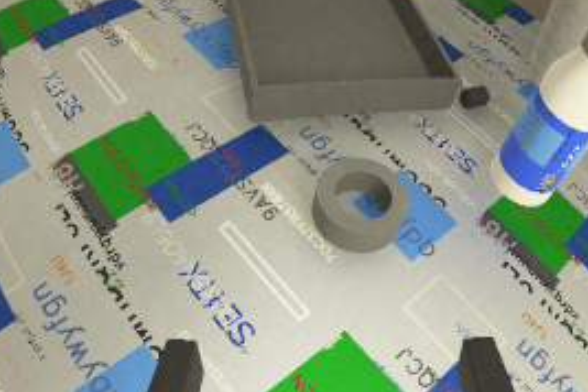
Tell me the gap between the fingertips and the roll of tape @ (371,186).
19.3 cm.

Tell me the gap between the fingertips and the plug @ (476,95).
28.8 cm.

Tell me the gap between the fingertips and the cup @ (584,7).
32.5 cm.

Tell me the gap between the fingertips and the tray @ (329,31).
31.9 cm.

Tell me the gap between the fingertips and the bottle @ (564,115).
21.3 cm.

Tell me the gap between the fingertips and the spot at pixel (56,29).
35.7 cm.

